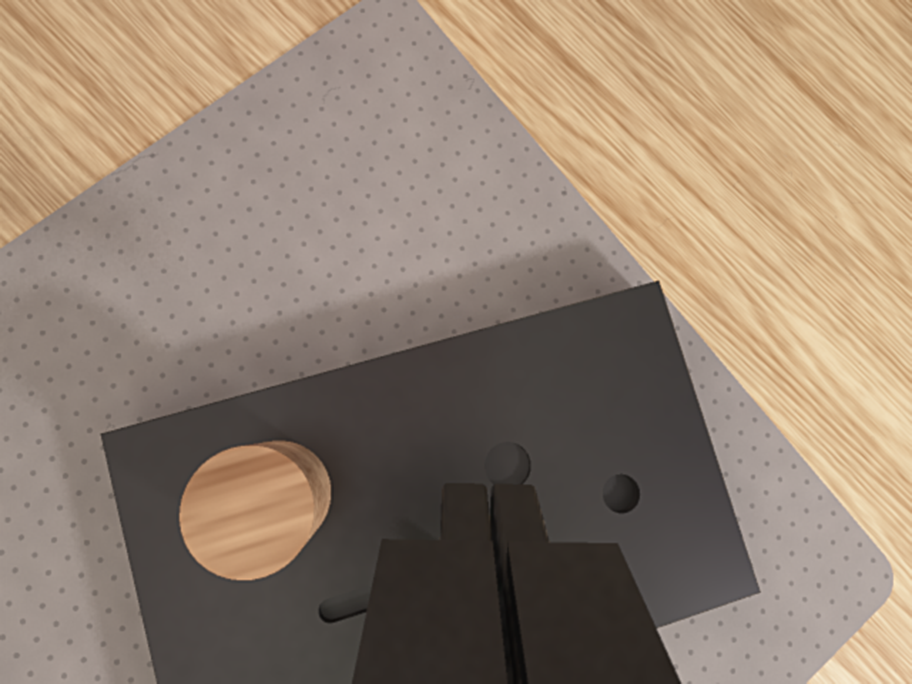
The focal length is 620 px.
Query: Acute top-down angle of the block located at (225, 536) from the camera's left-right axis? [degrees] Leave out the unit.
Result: 16
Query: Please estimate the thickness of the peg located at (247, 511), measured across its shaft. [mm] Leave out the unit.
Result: 38
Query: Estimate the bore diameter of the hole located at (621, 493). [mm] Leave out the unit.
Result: 15
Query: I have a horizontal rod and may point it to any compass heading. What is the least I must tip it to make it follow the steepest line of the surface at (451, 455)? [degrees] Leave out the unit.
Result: 0
